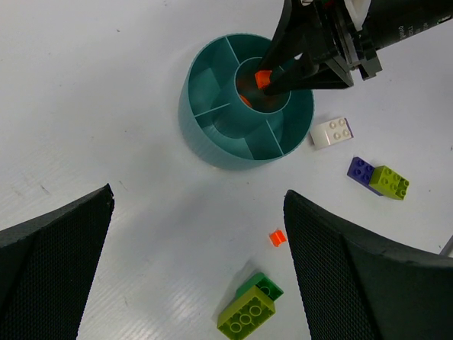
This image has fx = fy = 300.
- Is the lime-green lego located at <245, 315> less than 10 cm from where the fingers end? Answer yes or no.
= No.
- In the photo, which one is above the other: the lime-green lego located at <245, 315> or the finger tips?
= The finger tips.
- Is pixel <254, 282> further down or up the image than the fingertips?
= Down.
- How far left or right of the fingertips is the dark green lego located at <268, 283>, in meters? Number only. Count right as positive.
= 0.076
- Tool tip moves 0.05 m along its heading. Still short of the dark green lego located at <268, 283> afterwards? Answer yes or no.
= No.
